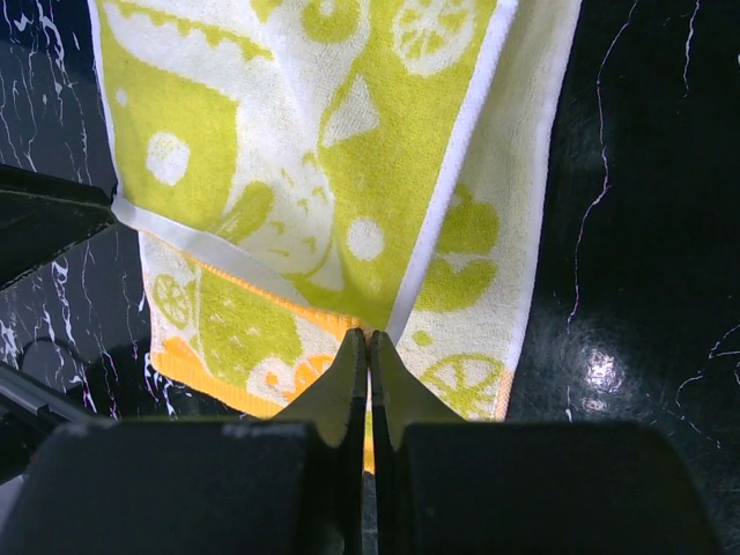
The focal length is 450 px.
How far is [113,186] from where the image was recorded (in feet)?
0.969

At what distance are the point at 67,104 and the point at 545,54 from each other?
11.89 inches

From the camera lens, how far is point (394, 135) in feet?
0.570

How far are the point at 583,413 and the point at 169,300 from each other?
0.241 m

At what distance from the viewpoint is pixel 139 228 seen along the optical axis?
0.916ft

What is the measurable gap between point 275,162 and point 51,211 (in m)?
0.136

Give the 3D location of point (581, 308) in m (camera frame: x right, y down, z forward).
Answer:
(0.077, 0.010, 0.168)

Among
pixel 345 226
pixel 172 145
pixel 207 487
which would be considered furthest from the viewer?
pixel 172 145

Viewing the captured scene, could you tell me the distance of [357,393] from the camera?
93 millimetres

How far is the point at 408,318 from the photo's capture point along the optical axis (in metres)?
0.204

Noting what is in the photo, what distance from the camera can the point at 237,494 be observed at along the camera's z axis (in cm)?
3.1

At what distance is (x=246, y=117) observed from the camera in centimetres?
21.5

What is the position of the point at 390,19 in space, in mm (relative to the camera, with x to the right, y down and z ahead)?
(6, -96, 164)

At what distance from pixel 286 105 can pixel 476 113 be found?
89mm

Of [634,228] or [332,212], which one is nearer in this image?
[634,228]

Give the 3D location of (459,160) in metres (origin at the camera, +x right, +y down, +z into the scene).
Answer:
(0.031, -0.045, 0.165)

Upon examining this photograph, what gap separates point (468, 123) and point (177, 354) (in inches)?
9.29

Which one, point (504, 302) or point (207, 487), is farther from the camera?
point (504, 302)

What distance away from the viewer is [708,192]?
14.0cm

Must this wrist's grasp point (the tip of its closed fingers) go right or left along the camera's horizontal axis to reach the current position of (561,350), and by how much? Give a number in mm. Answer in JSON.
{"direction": "right", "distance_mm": 75}

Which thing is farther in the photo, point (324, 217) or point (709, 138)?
point (324, 217)

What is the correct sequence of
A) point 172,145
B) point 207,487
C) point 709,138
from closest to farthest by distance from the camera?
point 207,487
point 709,138
point 172,145

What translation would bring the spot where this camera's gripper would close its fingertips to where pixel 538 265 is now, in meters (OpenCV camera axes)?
(0.064, -0.026, 0.023)

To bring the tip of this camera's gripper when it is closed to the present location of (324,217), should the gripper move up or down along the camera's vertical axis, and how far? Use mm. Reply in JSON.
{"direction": "up", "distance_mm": 49}

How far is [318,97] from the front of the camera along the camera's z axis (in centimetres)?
18.5

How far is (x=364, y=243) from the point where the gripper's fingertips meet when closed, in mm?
55

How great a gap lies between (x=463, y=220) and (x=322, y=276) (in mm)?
74
